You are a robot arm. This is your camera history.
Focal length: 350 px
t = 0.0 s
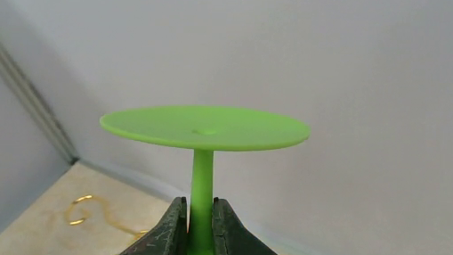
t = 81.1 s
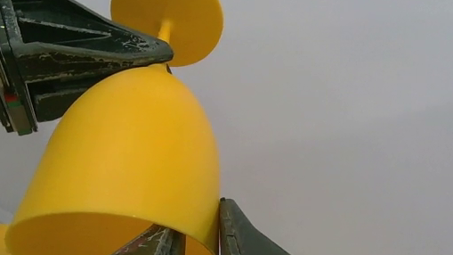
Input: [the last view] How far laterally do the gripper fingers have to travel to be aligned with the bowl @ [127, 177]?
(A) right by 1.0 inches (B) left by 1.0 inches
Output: (B)
